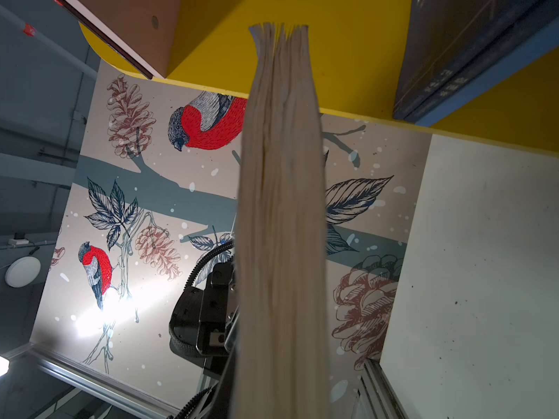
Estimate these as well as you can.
<question>The surface at [502, 46] or the surface at [379, 43]: which one is farther away from the camera?
(A) the surface at [502, 46]
(B) the surface at [379, 43]</question>
<answer>B</answer>
<question>Give the depth of the surface at [83, 326] relative to the camera.
(A) 371mm
(B) 1173mm
(C) 660mm
(D) 208mm</question>
<answer>C</answer>
<question>Does the surface at [115, 15] appear closer to the camera than the surface at [136, 308] in this picture?
(A) No
(B) Yes</question>
<answer>B</answer>
<question>i need the depth for the surface at [332, 46]
(A) 119mm
(B) 226mm</question>
<answer>B</answer>
<question>How far off is the surface at [423, 345] from whoever took this picture?
(A) 91mm
(B) 185mm
(C) 377mm
(D) 769mm</question>
<answer>C</answer>
<question>Tell me how far it is between the surface at [332, 46] and the surface at [115, 15].
(A) 406mm
(B) 186mm
(C) 888mm
(D) 85mm</question>
<answer>B</answer>
